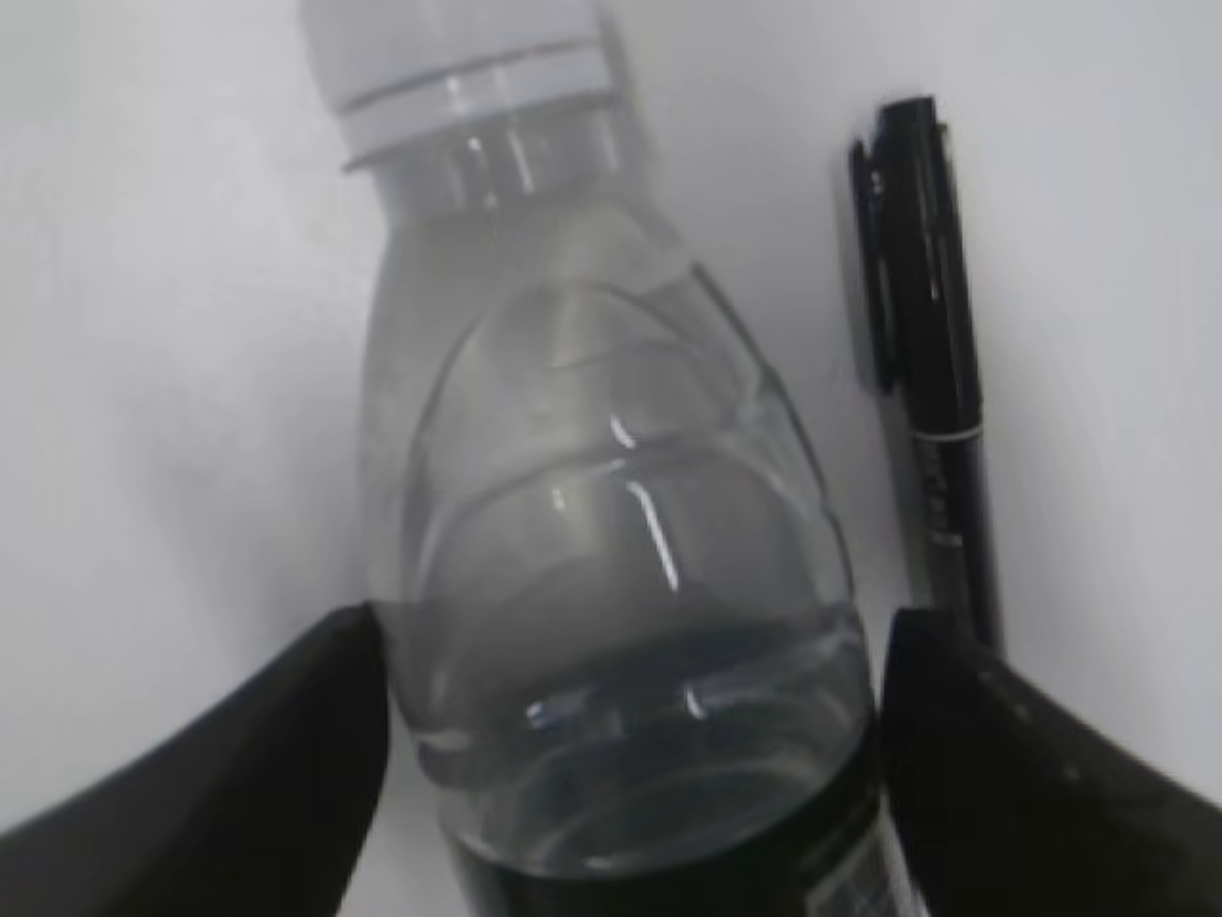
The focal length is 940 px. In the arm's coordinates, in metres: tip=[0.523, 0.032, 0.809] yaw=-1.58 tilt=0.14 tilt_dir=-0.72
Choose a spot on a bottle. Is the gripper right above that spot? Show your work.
Bottle: pixel (611, 633)
Spot straight below the gripper: (632, 704)
Gap right in the image ~ -0.004 m
Gap up in the image ~ 0.016 m
Image right, in the arm's axes = (cos(yaw), sin(yaw)) = (cos(-1.58), sin(-1.58)) = (-0.009, -1.000)
Image up, in the arm's axes = (-sin(yaw), cos(yaw)) = (1.000, -0.009)
Move = gap right * image right + gap up * image up = -0.004 * (-0.009, -1.000) + 0.016 * (1.000, -0.009) = (0.016, 0.004) m
Goal = tip + move = (0.523, 0.032) + (0.016, 0.004) = (0.539, 0.036) m
Length of the move = sqrt(0.016**2 + 0.004**2) = 0.016 m
Lined up (within 0.02 m)? 0.016 < 0.02, so yes
